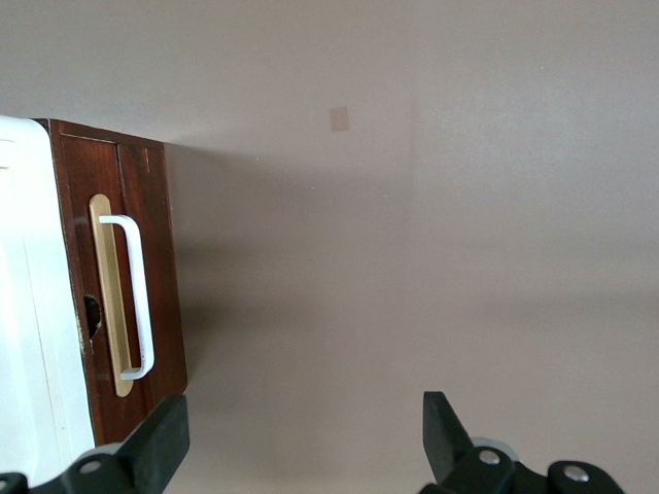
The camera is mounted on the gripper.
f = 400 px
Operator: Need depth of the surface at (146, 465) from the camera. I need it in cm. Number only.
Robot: 11.5
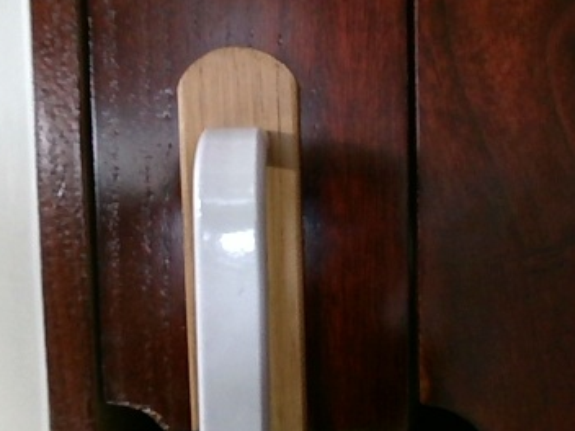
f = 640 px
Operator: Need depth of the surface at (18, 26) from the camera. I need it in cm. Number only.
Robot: 16.1
